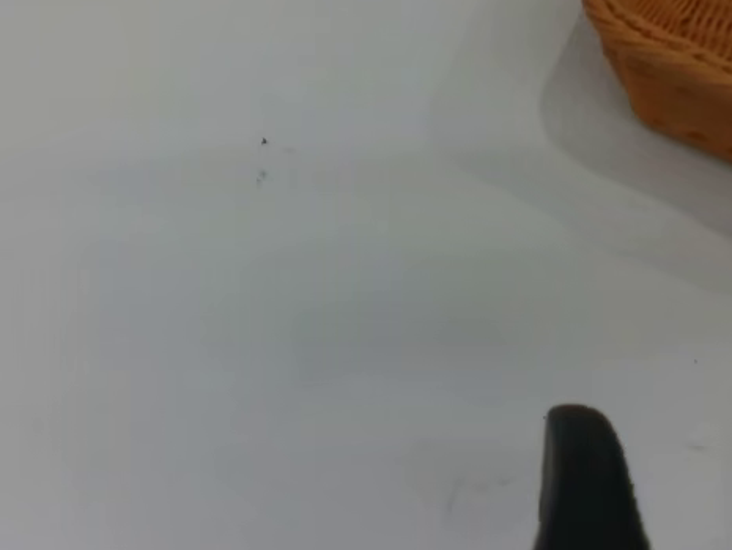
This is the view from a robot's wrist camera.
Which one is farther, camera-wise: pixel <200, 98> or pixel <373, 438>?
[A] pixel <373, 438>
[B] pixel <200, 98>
B
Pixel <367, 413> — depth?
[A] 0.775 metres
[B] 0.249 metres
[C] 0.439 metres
C
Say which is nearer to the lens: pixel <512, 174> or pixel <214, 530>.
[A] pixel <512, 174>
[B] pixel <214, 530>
B
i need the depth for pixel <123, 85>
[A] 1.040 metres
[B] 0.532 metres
B
